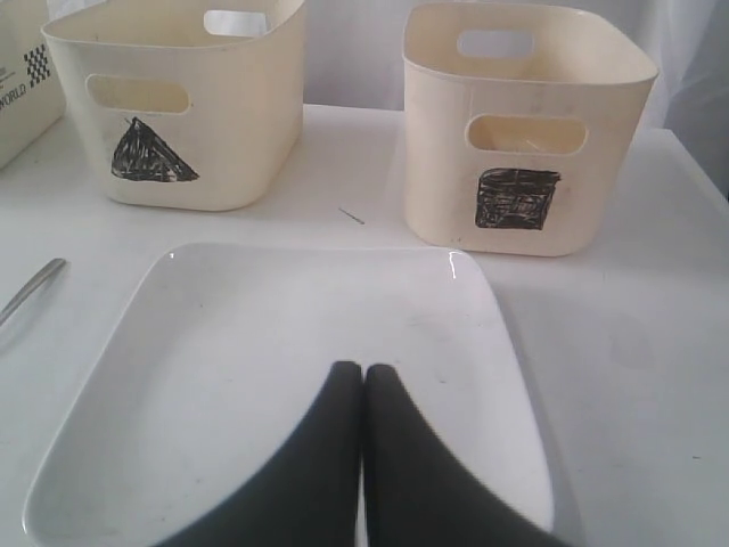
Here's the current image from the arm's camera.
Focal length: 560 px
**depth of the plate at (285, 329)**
15.5 in

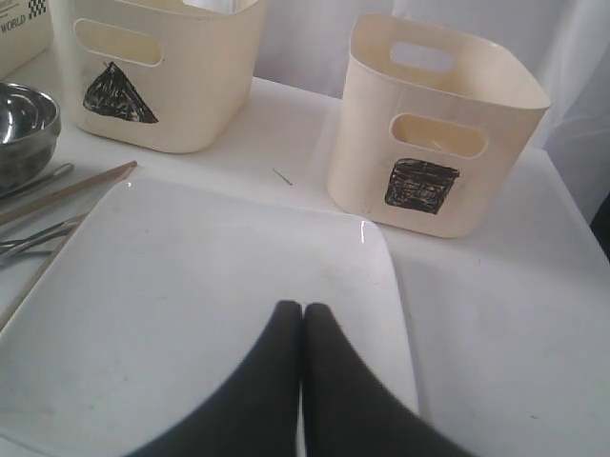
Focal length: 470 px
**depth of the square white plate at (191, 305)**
10.7 in

